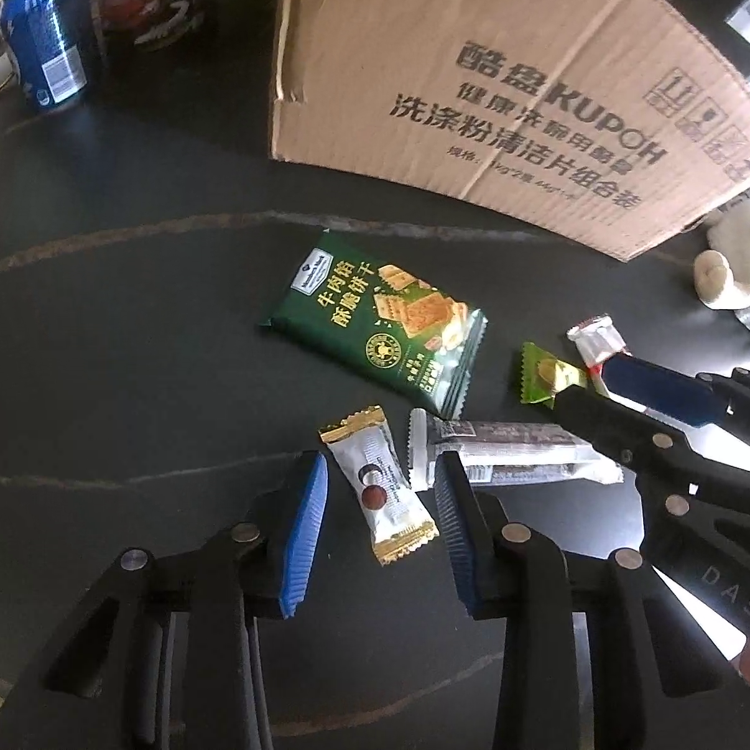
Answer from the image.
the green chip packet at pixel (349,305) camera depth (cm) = 15.0
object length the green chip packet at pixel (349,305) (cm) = 8.4
